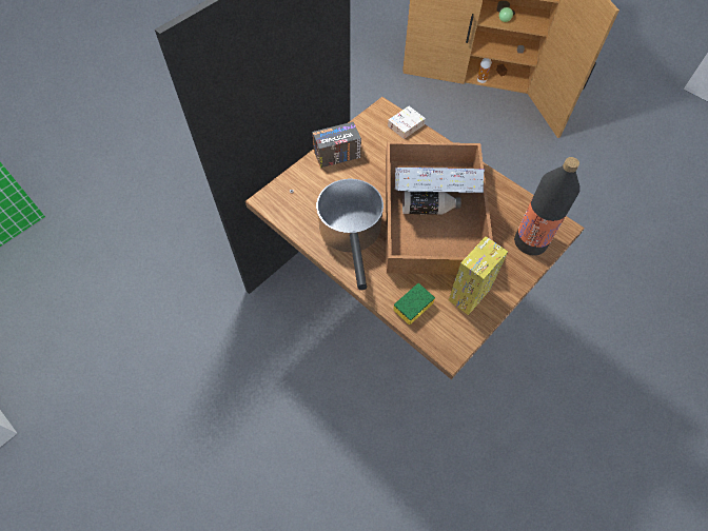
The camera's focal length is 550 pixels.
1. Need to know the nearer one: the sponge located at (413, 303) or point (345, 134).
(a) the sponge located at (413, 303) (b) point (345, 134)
(a)
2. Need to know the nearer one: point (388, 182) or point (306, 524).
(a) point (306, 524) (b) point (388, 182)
(b)
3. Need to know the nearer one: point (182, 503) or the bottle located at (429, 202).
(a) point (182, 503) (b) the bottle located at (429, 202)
(b)
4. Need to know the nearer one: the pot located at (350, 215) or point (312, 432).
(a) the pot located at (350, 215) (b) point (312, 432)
(a)
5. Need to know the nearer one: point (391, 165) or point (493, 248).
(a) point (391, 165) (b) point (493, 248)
(b)
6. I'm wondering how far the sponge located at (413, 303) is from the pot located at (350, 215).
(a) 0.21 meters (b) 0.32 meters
(b)
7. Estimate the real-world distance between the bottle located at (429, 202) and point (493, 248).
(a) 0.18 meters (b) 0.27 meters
(b)
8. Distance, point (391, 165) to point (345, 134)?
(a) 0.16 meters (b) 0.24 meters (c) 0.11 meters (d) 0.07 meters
(a)
